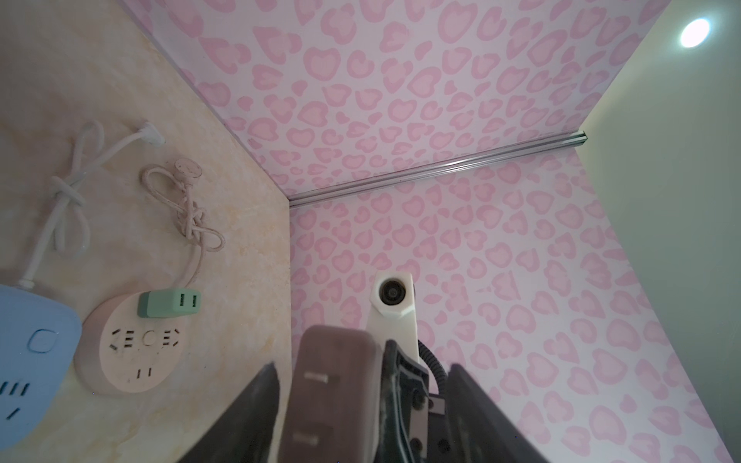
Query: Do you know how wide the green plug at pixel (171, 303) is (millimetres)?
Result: 29
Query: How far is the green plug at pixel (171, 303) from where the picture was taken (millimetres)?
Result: 282
